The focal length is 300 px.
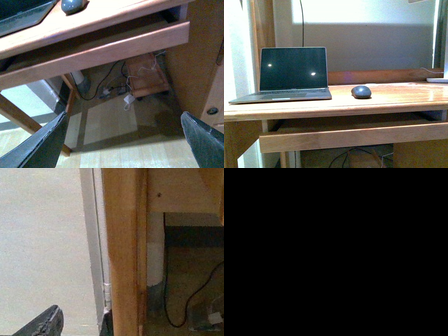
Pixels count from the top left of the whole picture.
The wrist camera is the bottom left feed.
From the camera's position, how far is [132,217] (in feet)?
1.194

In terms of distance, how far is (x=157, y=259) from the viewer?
3.308ft

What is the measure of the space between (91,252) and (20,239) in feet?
0.551

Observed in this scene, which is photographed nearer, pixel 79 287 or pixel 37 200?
pixel 37 200

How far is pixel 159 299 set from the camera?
1097 mm

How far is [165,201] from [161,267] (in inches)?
10.21

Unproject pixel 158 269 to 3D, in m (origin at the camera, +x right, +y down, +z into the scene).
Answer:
(0.161, 0.058, 1.029)

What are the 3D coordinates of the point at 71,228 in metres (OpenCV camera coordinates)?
(-0.091, -0.053, 0.723)

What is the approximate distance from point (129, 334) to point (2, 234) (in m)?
0.429

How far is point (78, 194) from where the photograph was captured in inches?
26.64

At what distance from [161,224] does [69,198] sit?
1.189 ft

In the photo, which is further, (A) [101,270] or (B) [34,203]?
(A) [101,270]

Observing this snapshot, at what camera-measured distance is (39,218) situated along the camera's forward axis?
71.6cm

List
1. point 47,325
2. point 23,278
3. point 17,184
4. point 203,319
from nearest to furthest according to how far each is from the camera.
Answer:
point 47,325 < point 17,184 < point 23,278 < point 203,319

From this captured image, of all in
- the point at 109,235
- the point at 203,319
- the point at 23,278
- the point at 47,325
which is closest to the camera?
the point at 47,325

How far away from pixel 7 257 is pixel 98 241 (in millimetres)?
223

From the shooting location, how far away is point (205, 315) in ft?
3.535

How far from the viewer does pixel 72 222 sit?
2.343ft

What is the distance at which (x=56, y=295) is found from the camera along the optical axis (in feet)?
2.724

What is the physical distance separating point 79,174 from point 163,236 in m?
0.416

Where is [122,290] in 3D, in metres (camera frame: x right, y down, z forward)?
(0.015, 0.053, 0.423)

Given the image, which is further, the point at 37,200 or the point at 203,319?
the point at 203,319

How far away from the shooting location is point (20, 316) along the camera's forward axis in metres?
0.882
